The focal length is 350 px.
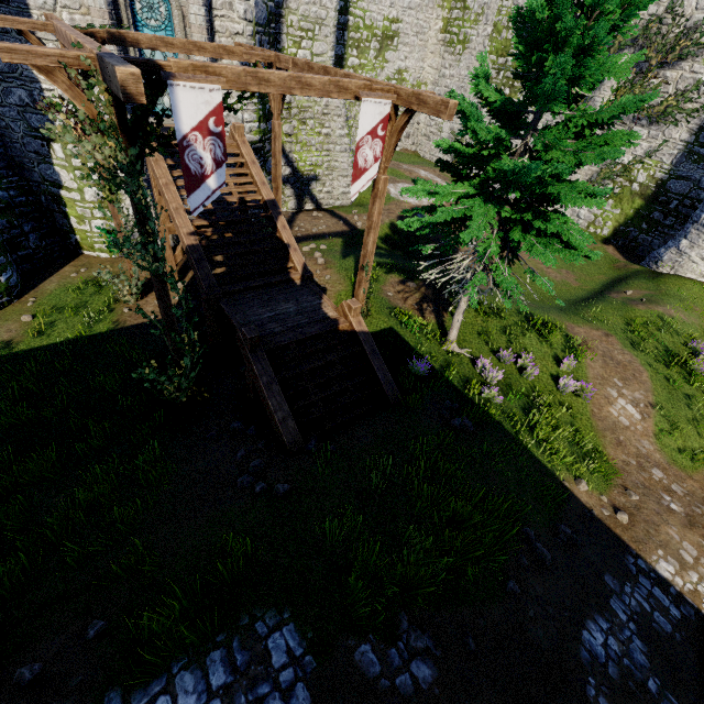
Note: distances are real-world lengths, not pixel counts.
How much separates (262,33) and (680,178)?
23.8 metres

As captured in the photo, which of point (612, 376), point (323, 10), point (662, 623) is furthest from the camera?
point (323, 10)

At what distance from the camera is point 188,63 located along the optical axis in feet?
18.6

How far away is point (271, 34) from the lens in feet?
49.6

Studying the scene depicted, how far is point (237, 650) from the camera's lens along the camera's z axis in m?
4.25

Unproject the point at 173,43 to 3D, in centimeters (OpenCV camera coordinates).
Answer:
(-502, -867, 989)

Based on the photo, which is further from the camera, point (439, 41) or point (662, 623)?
point (439, 41)

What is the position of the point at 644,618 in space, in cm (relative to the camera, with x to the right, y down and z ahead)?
(555, 506, 668)

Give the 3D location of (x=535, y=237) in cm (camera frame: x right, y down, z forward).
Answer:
(467, -293, 897)

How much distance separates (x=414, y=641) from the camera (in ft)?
15.0

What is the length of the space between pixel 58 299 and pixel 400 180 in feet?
75.5

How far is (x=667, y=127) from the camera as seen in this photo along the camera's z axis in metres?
20.1

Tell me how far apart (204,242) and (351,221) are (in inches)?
432

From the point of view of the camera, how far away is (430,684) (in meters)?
4.40

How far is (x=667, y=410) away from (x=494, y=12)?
30295 millimetres

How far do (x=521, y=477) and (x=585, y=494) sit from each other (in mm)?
2304

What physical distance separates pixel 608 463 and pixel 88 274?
19619 mm

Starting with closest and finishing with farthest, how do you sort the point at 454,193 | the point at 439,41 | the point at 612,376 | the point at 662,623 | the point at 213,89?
the point at 213,89 < the point at 662,623 < the point at 454,193 < the point at 612,376 < the point at 439,41

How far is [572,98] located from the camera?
8883 millimetres

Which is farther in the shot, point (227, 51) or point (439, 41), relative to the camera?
point (439, 41)

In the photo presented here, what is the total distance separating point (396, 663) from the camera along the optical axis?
14.6 ft

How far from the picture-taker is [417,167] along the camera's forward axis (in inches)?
1171

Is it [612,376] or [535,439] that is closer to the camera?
[535,439]
